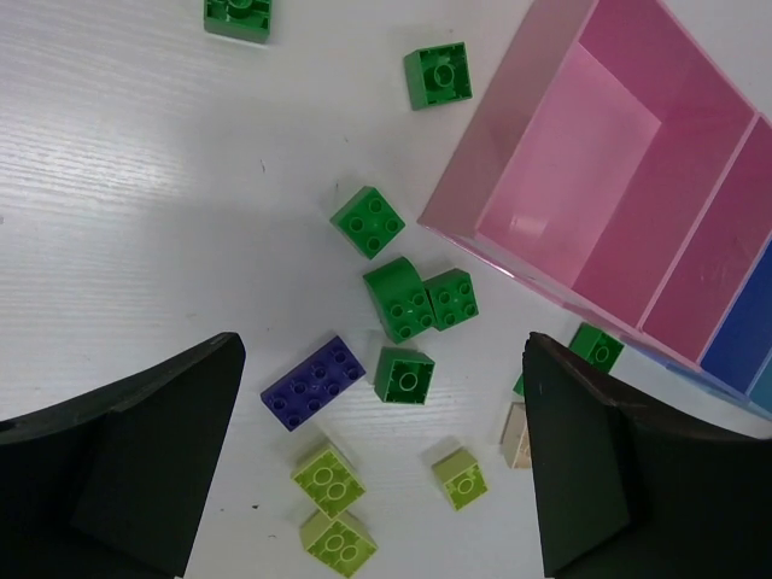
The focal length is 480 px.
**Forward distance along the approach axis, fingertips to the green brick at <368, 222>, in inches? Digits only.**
5.1

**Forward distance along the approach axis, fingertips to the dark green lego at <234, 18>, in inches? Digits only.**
6.9

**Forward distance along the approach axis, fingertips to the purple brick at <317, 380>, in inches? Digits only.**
2.7

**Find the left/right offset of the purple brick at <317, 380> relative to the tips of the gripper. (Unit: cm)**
left by 3.8

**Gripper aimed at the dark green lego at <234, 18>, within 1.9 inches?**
No.

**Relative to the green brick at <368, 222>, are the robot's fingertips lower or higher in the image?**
Lower.

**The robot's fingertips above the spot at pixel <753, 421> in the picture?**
Yes.

